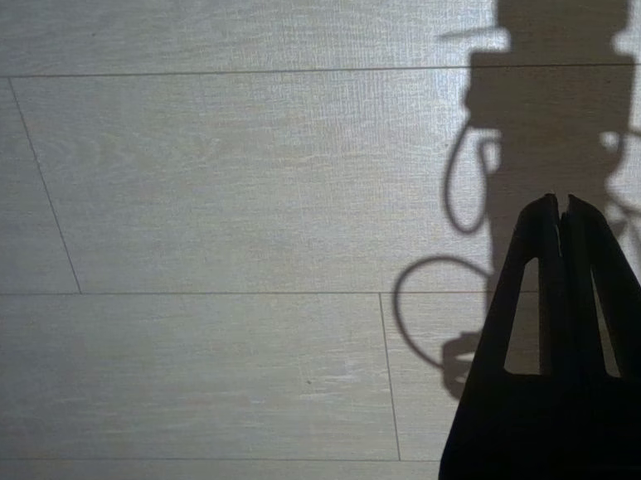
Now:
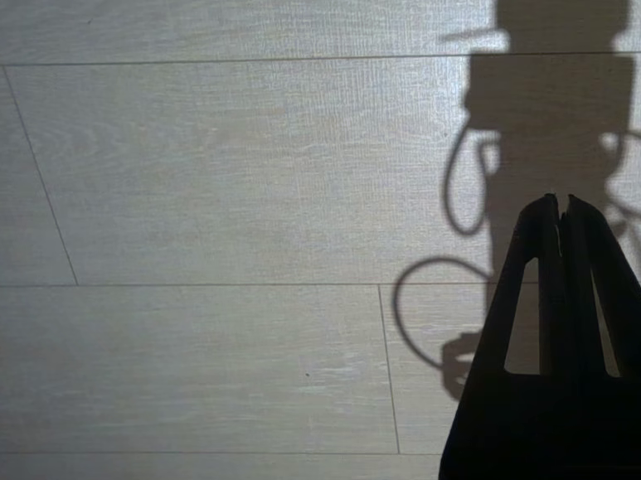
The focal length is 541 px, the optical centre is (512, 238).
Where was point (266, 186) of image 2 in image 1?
[268, 196]
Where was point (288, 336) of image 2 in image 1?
[290, 343]
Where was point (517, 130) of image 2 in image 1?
[518, 140]
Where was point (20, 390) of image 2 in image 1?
[23, 397]
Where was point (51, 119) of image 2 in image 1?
[56, 130]
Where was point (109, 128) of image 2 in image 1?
[113, 139]
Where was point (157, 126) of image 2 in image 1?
[160, 137]
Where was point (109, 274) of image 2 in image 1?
[112, 283]
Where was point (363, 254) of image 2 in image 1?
[364, 263]
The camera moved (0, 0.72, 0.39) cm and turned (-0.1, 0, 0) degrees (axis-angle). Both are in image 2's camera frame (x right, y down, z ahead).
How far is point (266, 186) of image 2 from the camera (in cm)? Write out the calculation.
Same point in image 1: (268, 196)
Lens distortion: small
Without the rotation = (268, 196) rotated by (0.1, 0, 0) degrees = (268, 195)
Shift in y = 195 − 186 = 9 px, too small to triangulate
Depth by eye ≈ 45.7 cm
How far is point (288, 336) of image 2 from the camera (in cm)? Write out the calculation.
Same point in image 1: (290, 343)
Lens distortion: small
Without the rotation = (290, 343) rotated by (0.1, 0, 0) degrees = (290, 342)
Shift in y = 342 − 336 = 6 px, too small to triangulate
Depth by eye ≈ 51.0 cm
